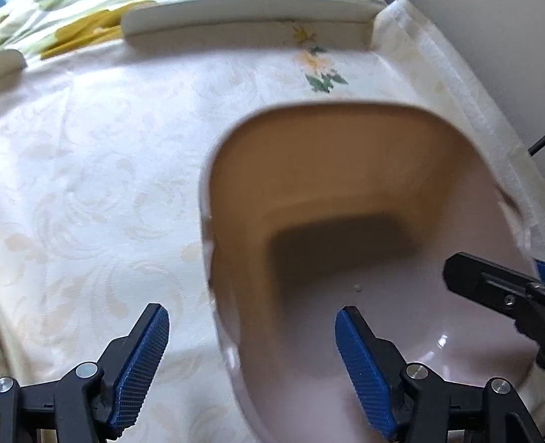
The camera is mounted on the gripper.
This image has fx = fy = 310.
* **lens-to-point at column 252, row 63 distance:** 22.8 centimetres.
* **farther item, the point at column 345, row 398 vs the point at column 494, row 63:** The point at column 494, row 63.
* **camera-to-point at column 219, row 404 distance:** 12.2 centimetres.
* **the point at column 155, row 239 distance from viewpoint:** 15.3 centimetres.
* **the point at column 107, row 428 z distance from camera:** 5.5 centimetres.
